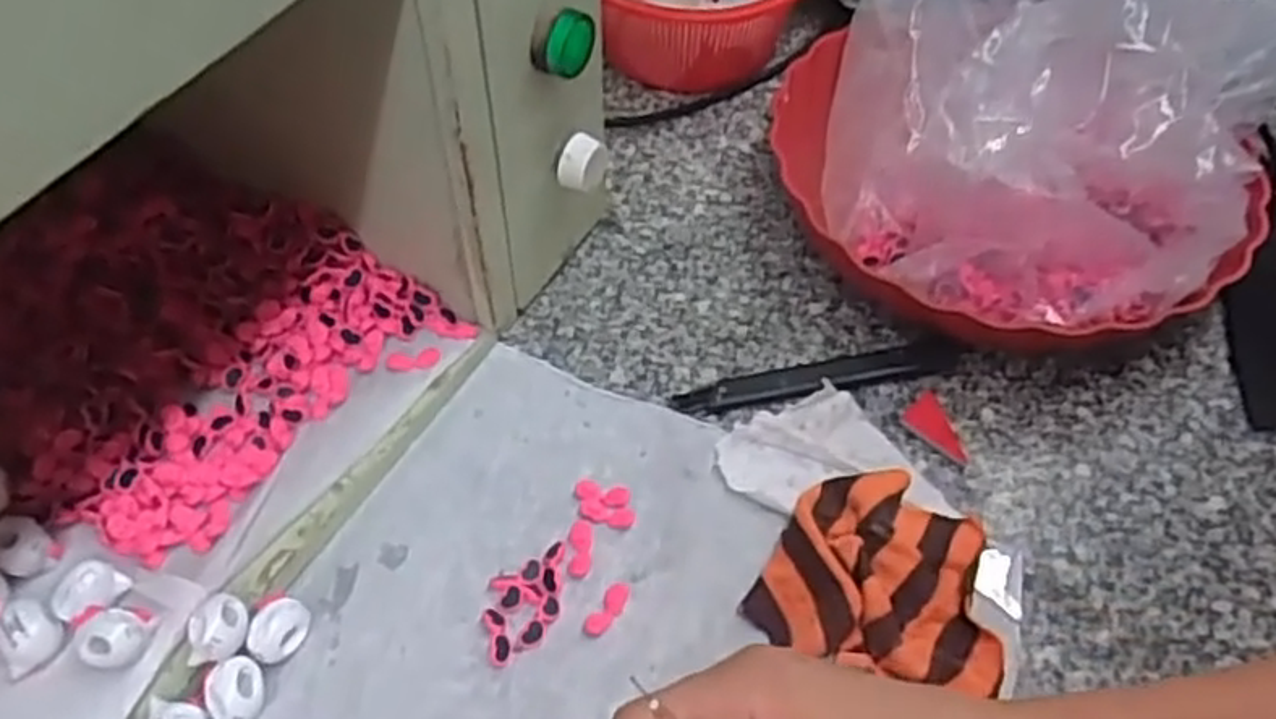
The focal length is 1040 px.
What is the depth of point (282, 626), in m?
0.403
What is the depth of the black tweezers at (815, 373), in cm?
50.0
